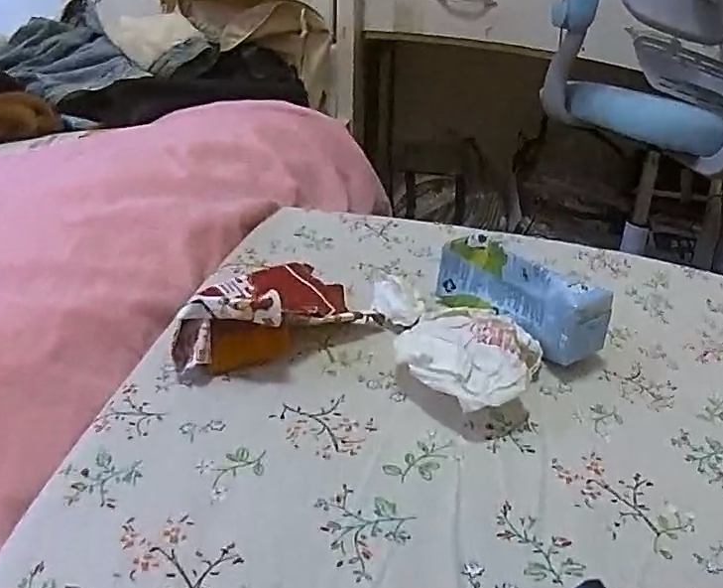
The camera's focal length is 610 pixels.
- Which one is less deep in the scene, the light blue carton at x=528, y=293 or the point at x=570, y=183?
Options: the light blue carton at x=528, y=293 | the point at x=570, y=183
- the light blue carton at x=528, y=293
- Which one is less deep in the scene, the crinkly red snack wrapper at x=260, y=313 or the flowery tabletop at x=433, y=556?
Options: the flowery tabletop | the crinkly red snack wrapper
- the flowery tabletop
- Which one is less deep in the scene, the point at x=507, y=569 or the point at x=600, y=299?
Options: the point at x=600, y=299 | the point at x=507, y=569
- the point at x=507, y=569
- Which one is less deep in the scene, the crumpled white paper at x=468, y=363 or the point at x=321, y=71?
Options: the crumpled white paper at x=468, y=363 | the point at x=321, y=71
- the crumpled white paper at x=468, y=363
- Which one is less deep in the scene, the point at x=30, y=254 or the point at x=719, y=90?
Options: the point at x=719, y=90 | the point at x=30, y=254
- the point at x=30, y=254
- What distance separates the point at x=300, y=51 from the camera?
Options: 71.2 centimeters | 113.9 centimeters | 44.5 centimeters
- 113.9 centimeters
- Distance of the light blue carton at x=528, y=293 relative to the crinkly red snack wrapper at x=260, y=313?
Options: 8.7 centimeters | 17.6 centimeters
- 17.6 centimeters
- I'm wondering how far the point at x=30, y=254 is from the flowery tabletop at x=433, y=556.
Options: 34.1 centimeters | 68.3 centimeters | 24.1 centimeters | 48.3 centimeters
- 34.1 centimeters
